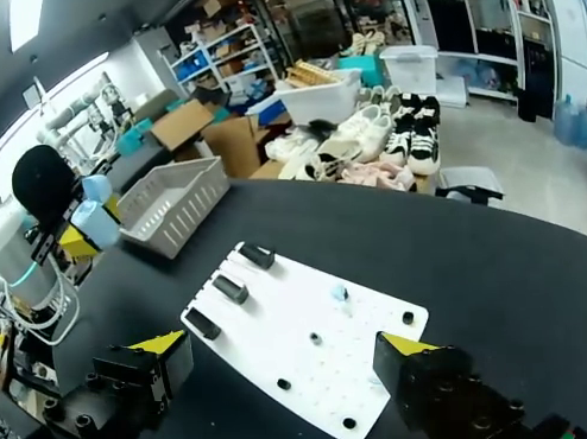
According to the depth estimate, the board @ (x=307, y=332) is 10.1 in from the camera.
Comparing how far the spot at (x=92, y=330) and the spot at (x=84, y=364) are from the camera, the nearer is the spot at (x=84, y=364).
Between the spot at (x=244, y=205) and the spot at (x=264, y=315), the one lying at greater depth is the spot at (x=244, y=205).
